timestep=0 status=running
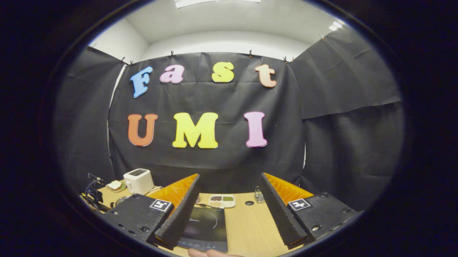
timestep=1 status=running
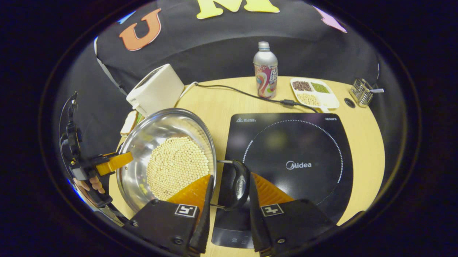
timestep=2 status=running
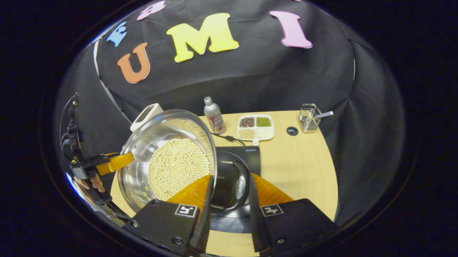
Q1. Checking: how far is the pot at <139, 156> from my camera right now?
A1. About 0.231 m.

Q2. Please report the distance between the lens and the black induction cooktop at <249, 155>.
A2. About 0.374 m.

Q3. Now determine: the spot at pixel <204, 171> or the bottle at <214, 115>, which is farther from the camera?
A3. The bottle at <214, 115>.

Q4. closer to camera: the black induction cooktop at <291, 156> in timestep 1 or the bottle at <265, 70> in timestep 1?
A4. The black induction cooktop.

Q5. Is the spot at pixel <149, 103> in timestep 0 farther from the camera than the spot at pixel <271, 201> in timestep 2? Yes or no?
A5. Yes.

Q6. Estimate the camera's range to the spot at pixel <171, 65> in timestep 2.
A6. About 0.504 m.

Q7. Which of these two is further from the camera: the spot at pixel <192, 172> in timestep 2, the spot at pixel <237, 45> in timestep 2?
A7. The spot at pixel <237, 45> in timestep 2.

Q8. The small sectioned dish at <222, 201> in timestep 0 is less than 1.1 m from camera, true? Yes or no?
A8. Yes.

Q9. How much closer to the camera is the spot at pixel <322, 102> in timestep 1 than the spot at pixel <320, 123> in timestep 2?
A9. 0.419 m.

